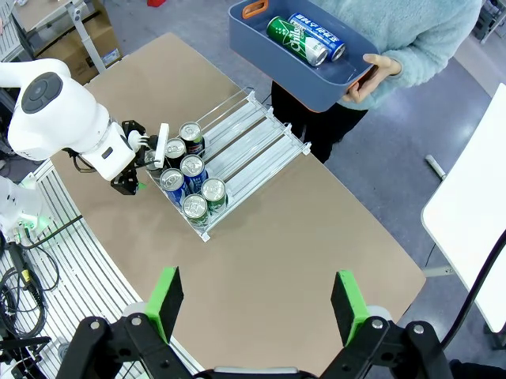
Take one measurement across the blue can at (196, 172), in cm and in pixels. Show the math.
True size ≈ 4.9 cm
Opposite edges: (184, 178), (205, 168)
Size in pixels = √((205 − 184)² + (178 − 168)²) = 23 px
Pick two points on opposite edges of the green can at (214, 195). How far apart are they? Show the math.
True size ≈ 4.6 cm
Opposite edges: (204, 197), (226, 193)
Size in pixels = √((226 − 204)² + (197 − 193)²) = 22 px
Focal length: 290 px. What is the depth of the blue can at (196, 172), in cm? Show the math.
Distance = focal length × true size ÷ size in pixels = 290 × 4.9 ÷ 23 = 61.8 cm
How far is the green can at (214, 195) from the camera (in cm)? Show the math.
Distance = focal length × true size ÷ size in pixels = 290 × 4.6 ÷ 22 = 60.6 cm
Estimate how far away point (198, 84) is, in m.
0.82
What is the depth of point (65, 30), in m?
1.48
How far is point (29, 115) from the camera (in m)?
0.29
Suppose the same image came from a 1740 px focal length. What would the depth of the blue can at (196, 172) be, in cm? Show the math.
Distance = focal length × true size ÷ size in pixels = 1740 × 4.9 ÷ 23 = 370.7 cm
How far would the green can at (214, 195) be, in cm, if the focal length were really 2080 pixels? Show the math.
Distance = focal length × true size ÷ size in pixels = 2080 × 4.6 ÷ 22 = 434.9 cm
